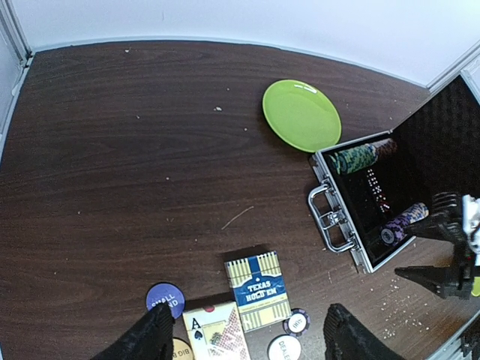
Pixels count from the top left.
Prompt: How far is it, along the gripper's heading, from the fingertips to the chip at (x=295, y=325)?
A) 0.049 m
B) 0.082 m
C) 0.137 m
D) 0.029 m
Response: C)

Prompt: How far does the arm still need to advance before the fingertips are even with the purple disc at (x=163, y=292)?
A) 0.079 m
B) 0.136 m
C) 0.046 m
D) 0.027 m
Response: B)

Prompt: Left/right offset of the purple disc at (x=163, y=292) with respect to the end effector?
A) 0.102 m right
B) 0.102 m left
Response: B)

Prompt: lateral offset of the chip at (x=295, y=325) from the gripper fingers?
A) 0.065 m right
B) 0.065 m left
Response: A)

